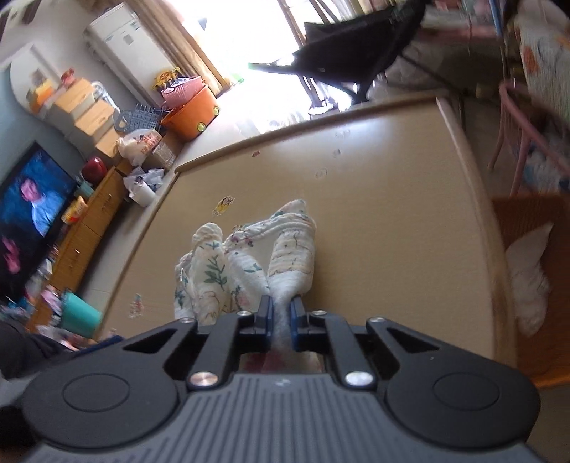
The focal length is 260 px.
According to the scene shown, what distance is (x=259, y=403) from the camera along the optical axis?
4.9 centimetres

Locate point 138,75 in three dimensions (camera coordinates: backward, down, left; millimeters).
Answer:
(-2093, -1722, 1496)

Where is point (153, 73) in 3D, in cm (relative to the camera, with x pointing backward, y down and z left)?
(-218.5, -177.4, 135.9)

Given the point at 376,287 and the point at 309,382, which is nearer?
the point at 309,382

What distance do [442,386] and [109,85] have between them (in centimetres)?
327.0

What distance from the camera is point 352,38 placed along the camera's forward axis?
0.592 meters

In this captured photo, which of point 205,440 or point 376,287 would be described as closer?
point 205,440

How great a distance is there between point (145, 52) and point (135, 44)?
0.163 meters

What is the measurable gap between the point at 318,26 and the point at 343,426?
2.956ft

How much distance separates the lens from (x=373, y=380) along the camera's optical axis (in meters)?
0.053

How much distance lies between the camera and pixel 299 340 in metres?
0.092

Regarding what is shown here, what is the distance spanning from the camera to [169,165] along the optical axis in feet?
6.626

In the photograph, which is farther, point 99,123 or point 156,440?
point 99,123

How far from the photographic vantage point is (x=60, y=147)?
172.2 centimetres

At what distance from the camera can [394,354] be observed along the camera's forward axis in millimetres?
62

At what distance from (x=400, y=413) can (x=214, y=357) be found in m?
0.047

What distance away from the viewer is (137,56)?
6.556ft
